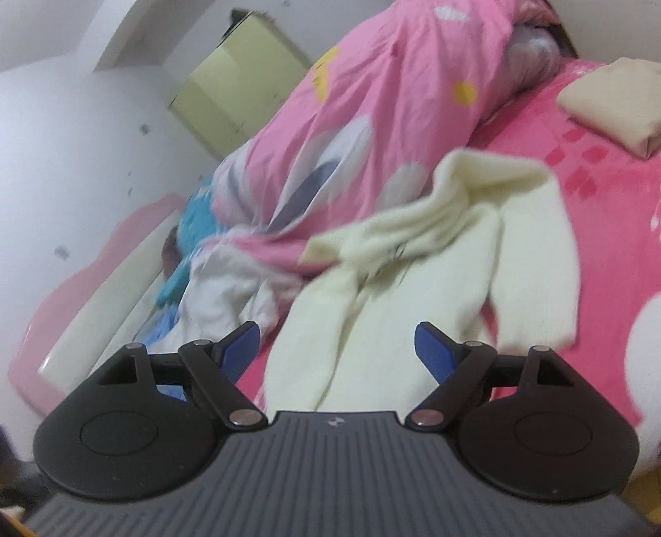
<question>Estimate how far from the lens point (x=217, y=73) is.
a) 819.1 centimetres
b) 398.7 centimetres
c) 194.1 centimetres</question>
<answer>c</answer>
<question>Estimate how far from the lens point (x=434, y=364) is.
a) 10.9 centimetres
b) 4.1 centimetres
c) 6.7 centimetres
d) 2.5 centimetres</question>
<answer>a</answer>
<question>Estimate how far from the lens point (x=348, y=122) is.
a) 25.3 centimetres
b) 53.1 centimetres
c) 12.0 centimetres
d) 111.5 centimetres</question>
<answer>b</answer>
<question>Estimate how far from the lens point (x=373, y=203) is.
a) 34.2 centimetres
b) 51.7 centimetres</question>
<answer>b</answer>
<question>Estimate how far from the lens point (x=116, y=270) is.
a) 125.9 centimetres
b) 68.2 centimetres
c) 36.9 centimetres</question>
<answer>a</answer>
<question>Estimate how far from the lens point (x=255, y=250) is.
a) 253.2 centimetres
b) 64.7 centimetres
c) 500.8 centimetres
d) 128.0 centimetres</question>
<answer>b</answer>
